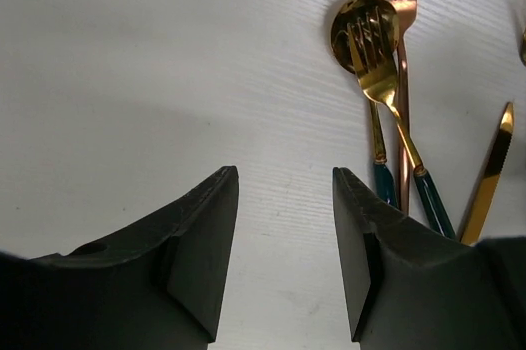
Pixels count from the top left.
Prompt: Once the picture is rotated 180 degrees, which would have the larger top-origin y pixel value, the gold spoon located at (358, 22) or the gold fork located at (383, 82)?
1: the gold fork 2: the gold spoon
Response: 2: the gold spoon

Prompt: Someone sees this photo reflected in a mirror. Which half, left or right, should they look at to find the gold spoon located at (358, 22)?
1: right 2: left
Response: 2: left

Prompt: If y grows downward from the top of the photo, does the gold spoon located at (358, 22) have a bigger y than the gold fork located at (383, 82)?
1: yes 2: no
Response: 2: no

